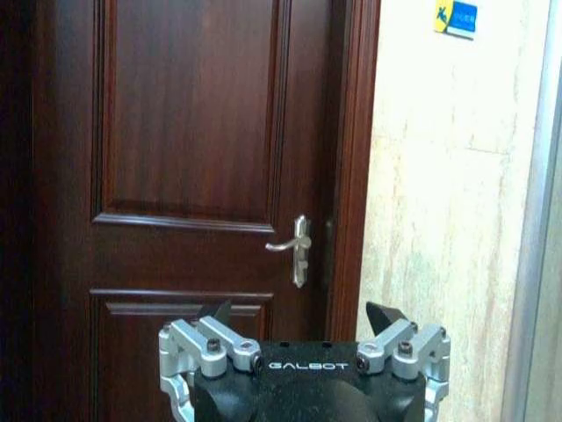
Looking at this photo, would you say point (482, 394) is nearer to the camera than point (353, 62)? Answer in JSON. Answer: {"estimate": false}
